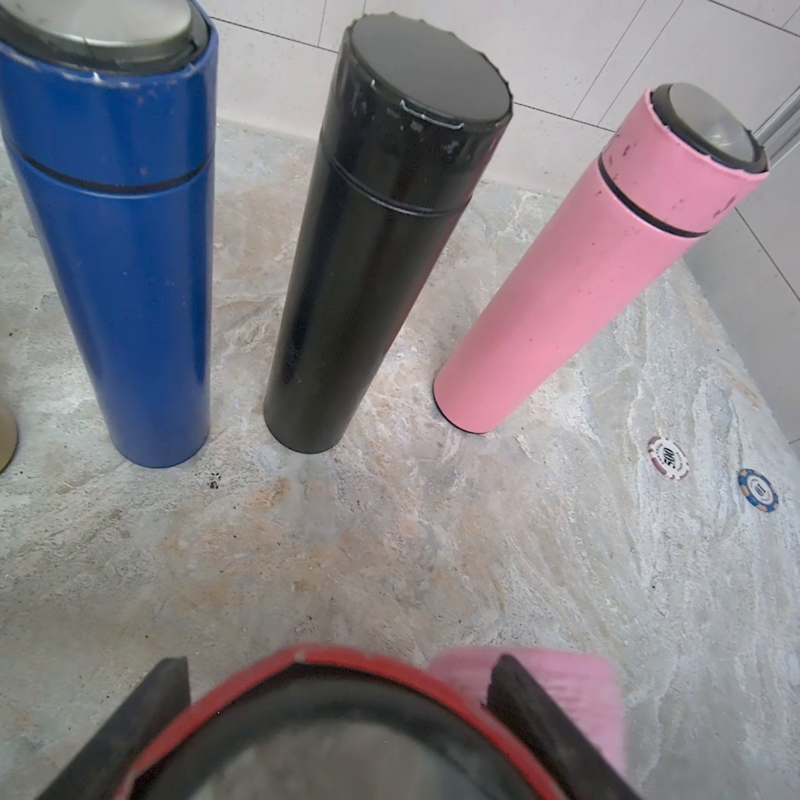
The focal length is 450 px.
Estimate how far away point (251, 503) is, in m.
0.29
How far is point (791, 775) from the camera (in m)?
0.30
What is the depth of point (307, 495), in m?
0.31
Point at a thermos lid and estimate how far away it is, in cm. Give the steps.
Pixel: (419, 98)
Opposite edges: (333, 81), (493, 149)
Size in pixels = √((493 − 333)² + (149 − 81)²) = 174 px
Physical size ≈ 5.7 cm
Distance from the camera = focal length × physical size / size in pixels = 450 × 5.7 / 174 = 14.7 cm
